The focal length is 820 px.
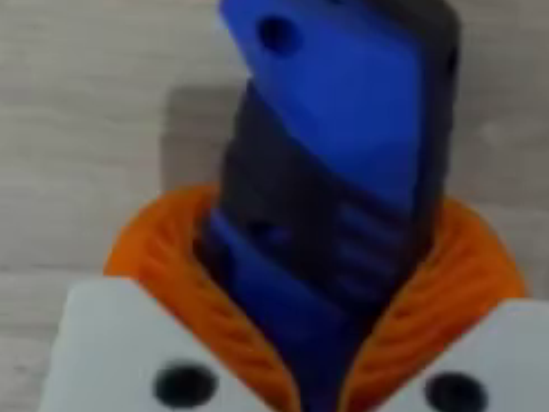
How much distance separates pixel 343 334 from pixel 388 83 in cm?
5.2

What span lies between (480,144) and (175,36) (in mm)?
77

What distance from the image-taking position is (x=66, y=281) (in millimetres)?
221

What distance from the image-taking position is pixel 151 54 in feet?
0.61

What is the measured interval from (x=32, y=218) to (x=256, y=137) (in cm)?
7.5

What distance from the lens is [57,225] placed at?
0.694 feet

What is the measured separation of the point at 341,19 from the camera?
15.7 cm

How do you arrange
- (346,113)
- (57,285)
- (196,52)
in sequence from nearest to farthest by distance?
(346,113) → (196,52) → (57,285)

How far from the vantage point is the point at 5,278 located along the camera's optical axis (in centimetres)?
22.1

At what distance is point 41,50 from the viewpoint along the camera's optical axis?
7.32 inches

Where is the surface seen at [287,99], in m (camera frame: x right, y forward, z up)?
(0.003, 0.161, 0.021)

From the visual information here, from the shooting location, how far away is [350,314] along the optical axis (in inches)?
6.59

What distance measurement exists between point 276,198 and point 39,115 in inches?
2.61

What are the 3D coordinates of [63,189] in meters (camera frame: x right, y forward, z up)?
(-0.052, 0.206, 0.004)

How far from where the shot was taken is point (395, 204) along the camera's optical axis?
16.3 centimetres

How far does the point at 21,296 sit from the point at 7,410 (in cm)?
4.4

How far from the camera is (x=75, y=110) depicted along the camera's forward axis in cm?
19.4

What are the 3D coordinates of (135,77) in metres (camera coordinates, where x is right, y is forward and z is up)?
(-0.032, 0.189, 0.030)

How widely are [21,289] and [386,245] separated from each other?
108 millimetres

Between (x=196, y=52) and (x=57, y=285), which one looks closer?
(x=196, y=52)

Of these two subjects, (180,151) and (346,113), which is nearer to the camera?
(346,113)

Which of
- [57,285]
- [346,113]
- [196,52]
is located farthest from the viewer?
[57,285]
